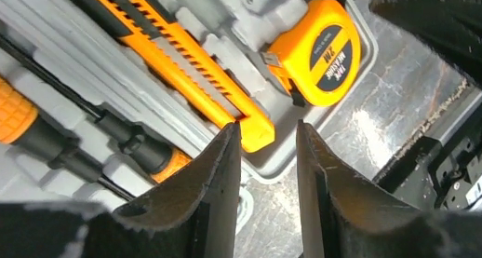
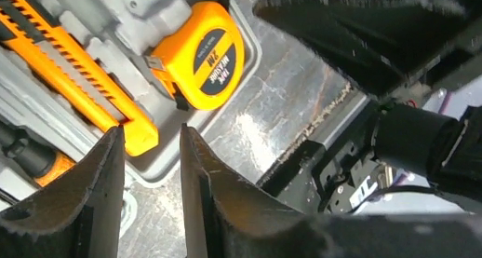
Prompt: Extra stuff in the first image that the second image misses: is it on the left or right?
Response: Left.

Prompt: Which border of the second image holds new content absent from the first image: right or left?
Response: Right.

